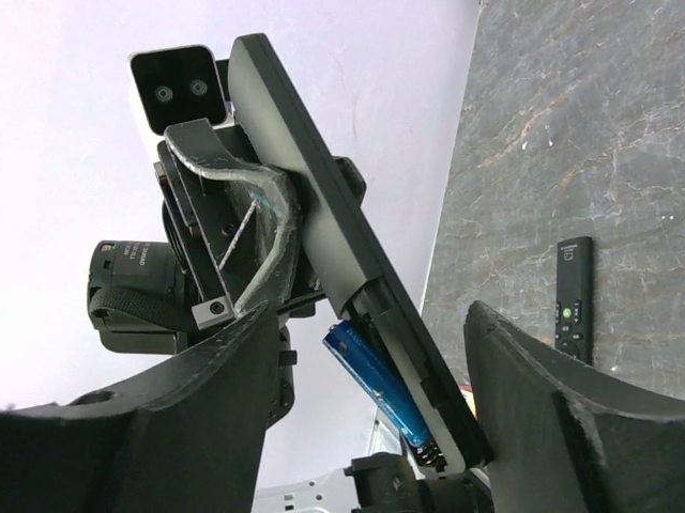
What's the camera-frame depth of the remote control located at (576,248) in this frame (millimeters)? Approx. 434 mm
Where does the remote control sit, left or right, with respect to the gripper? Right
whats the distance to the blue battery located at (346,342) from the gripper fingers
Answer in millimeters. Approx. 15 mm
